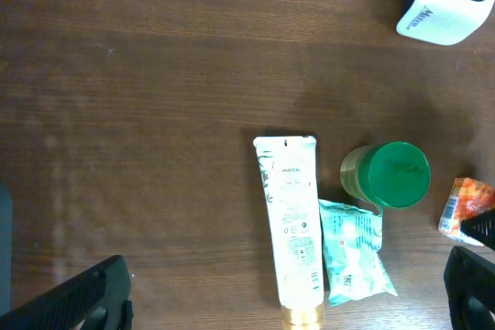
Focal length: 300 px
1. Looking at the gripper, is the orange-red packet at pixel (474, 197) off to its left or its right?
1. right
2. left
1. right
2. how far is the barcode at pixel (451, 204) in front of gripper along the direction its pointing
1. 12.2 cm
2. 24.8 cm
2. 24.8 cm
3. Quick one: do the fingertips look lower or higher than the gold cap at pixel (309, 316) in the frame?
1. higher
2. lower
1. higher
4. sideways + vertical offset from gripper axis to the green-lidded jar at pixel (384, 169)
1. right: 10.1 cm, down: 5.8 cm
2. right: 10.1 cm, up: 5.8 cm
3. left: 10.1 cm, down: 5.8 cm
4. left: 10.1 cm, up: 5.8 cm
1. right: 10.1 cm, down: 5.8 cm
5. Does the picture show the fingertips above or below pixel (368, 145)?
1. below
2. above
1. below
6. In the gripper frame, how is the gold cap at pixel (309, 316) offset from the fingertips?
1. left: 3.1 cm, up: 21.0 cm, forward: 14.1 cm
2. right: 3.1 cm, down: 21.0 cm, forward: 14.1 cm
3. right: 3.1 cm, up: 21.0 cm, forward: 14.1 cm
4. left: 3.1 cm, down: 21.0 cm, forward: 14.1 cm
2. right: 3.1 cm, down: 21.0 cm, forward: 14.1 cm
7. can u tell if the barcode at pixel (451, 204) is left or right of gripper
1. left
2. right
2. right
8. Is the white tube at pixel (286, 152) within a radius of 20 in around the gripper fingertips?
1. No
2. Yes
2. Yes
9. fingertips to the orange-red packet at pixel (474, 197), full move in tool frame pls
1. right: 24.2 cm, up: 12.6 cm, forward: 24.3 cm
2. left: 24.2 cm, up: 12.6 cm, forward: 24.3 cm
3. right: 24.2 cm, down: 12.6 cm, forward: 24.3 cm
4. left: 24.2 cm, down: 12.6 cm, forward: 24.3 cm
3. right: 24.2 cm, down: 12.6 cm, forward: 24.3 cm
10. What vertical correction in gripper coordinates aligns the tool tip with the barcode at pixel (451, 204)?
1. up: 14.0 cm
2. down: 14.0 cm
2. down: 14.0 cm
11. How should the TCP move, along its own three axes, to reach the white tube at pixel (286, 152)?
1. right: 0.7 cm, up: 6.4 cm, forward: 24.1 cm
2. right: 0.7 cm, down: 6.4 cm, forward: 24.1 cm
2. right: 0.7 cm, down: 6.4 cm, forward: 24.1 cm
